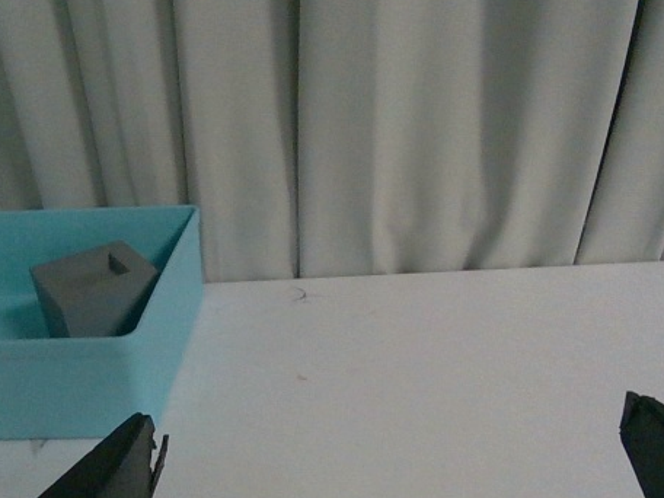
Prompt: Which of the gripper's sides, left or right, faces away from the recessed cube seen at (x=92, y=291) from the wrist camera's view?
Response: Right

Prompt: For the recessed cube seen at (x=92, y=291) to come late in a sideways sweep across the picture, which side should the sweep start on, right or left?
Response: Right

